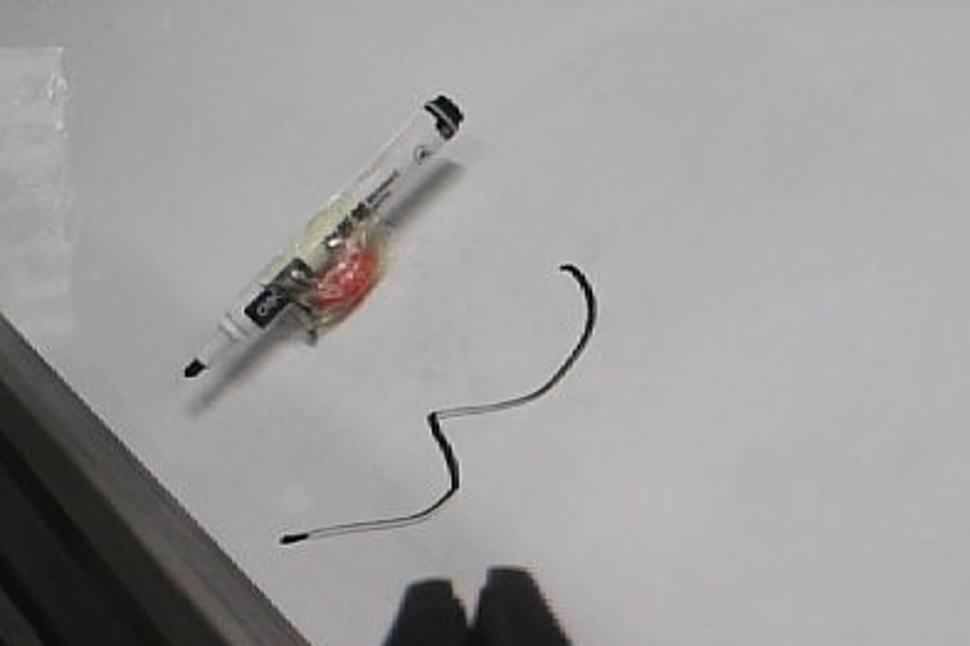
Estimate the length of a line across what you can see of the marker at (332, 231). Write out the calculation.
Real size: about 13.5 cm
Edge pixels: (196, 375), (455, 104)
Apparent size = sqrt((455 - 196)^2 + (375 - 104)^2) = 375 px
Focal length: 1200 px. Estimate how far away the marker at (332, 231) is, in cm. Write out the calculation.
Depth = focal length * real size / apparent size = 1200 * 13.5 / 375 = 43.2 cm
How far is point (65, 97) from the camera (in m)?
0.637
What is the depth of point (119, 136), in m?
0.587
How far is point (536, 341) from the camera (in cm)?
39.0
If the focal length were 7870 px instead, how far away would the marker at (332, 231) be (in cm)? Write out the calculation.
Depth = focal length * real size / apparent size = 7870 * 13.5 / 375 = 283.3 cm
